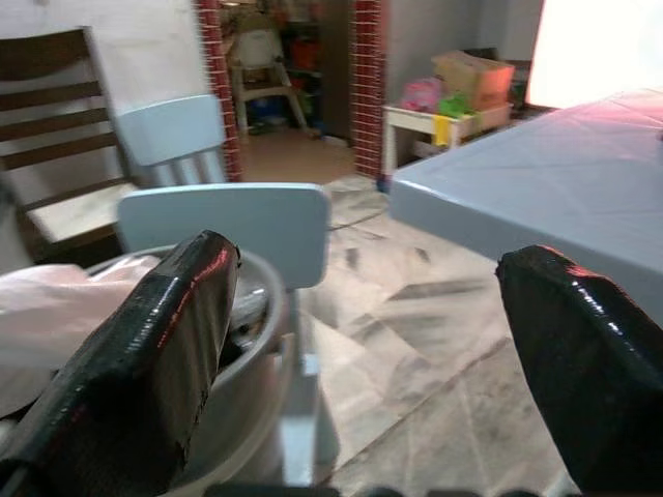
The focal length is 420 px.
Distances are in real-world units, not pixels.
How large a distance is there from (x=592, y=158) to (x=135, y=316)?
0.530 meters

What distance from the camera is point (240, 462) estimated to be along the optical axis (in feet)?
1.435

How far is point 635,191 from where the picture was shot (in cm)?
38.6

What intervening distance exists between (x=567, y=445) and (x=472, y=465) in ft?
3.418

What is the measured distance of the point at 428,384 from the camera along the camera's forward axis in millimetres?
1163

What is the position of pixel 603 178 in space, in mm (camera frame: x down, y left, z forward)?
(-67, -273, 414)

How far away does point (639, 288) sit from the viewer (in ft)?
0.929

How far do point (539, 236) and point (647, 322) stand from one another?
11.22 inches

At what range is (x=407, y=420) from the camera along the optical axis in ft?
3.510

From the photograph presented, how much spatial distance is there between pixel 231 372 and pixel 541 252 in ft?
1.256

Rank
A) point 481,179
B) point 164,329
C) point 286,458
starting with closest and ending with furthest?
point 164,329
point 481,179
point 286,458

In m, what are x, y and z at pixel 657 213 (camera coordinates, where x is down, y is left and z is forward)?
(-0.026, -0.271, 0.344)

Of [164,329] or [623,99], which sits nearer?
[164,329]

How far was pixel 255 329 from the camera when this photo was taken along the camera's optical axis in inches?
20.48

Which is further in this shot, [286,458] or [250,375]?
[286,458]

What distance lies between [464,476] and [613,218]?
2.676 feet

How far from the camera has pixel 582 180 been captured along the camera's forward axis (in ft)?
1.341

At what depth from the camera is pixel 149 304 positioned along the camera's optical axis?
0.067 meters

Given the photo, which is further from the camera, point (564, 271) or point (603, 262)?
point (603, 262)

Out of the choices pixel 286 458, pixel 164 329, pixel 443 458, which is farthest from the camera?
pixel 443 458

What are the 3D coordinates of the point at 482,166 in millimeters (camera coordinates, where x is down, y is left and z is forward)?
(-85, -161, 443)

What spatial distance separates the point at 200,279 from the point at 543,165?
0.458 meters

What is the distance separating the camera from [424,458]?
0.982 metres
